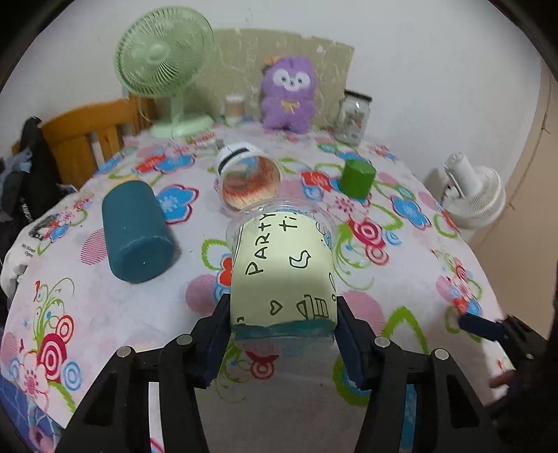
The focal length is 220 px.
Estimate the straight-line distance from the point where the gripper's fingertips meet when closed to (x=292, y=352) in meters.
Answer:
0.053

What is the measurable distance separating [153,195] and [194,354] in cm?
19.1

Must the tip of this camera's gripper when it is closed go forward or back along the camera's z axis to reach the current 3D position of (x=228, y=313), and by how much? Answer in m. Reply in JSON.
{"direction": "back", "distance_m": 0.032}

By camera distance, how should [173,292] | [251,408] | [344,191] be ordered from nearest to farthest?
[251,408] < [173,292] < [344,191]

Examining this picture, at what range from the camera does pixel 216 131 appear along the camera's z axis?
446mm

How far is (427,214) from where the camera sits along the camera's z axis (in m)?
0.320

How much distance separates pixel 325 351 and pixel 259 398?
0.063 m

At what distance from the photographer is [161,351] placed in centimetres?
6.6

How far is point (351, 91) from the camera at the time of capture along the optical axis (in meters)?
0.392

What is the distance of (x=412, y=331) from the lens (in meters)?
0.168

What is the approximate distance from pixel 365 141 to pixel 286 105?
258mm

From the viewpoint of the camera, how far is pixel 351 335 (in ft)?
0.274

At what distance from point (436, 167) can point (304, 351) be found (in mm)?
901

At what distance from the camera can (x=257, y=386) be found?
128mm

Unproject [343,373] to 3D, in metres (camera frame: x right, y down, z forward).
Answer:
(0.049, 0.101, 0.140)

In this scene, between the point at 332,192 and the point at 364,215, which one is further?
the point at 332,192

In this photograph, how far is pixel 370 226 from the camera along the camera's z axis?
0.266 metres

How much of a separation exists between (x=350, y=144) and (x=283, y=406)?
1.774 feet

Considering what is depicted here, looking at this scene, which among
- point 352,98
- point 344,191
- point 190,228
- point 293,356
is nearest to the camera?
point 293,356

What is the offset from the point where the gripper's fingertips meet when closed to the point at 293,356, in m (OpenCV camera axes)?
(0.010, 0.052, 0.016)

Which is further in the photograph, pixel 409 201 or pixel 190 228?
pixel 409 201

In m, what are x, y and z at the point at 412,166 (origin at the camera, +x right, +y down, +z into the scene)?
(0.510, -0.297, 0.678)

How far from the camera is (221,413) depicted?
0.359ft

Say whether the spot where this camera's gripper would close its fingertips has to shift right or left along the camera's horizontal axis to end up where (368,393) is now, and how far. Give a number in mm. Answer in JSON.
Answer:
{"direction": "right", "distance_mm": 69}

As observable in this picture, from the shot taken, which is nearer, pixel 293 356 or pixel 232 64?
pixel 293 356

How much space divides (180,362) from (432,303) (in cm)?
24.7

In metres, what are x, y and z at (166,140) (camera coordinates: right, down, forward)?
(-0.258, -0.232, 0.394)
